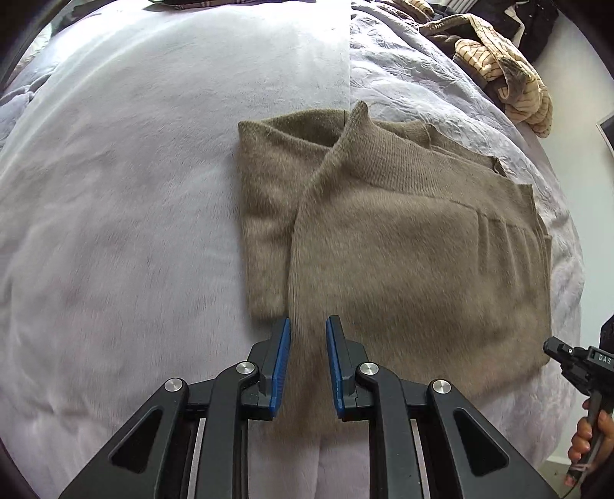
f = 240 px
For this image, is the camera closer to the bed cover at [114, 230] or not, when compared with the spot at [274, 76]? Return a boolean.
true

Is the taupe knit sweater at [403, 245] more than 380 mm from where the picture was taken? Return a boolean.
false

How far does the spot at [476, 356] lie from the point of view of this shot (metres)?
around 0.181 m

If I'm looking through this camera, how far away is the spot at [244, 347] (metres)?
around 0.147 m

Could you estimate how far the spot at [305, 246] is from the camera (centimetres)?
around 15.7 cm

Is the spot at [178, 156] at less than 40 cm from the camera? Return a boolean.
true

